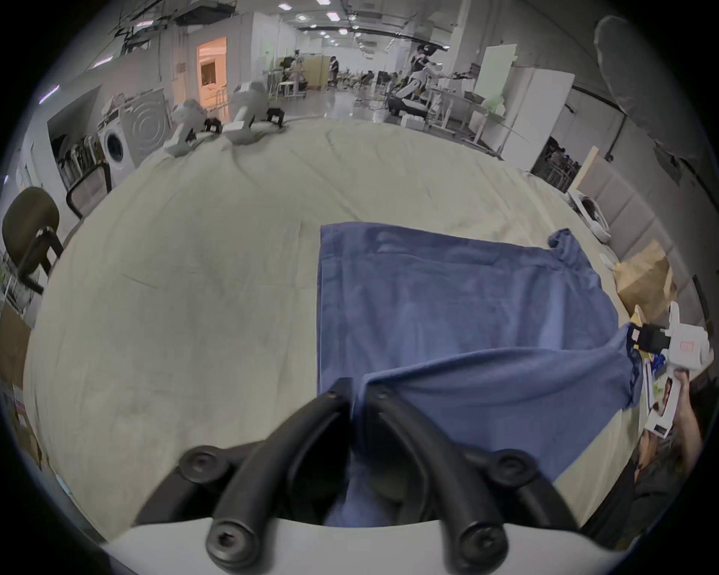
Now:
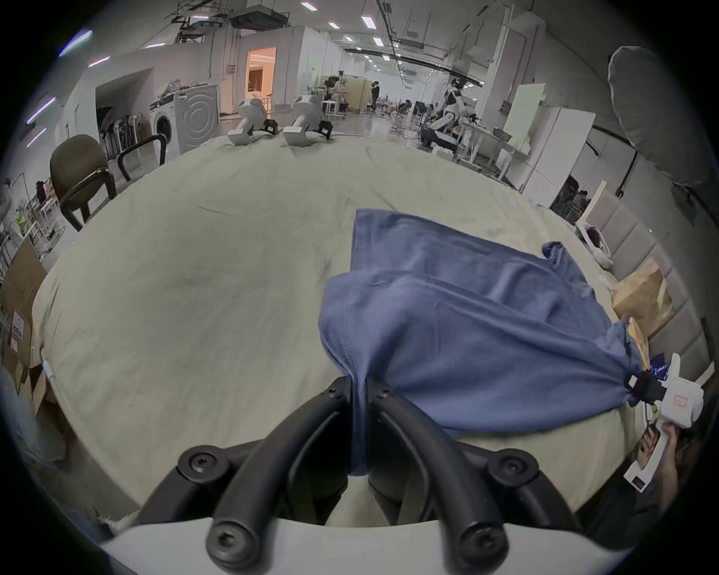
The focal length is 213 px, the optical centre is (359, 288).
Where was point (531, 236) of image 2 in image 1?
[535, 226]
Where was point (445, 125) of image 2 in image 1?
[412, 92]
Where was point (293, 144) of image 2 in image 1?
[237, 143]
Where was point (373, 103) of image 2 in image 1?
[333, 78]
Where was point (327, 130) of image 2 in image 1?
[278, 117]
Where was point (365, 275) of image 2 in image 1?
hidden
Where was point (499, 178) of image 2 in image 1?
[475, 142]
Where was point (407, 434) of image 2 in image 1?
on the gripper
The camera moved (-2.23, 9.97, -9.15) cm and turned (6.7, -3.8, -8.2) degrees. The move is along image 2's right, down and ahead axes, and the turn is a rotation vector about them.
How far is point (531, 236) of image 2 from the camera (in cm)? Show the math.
Match in image 1: (535, 226)
Lens distortion: too large to triangulate
Depth ≈ 44.4 cm
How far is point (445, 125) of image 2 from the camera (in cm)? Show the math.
Match in image 1: (412, 92)
Lens distortion: too large to triangulate
Depth ≈ 290.5 cm
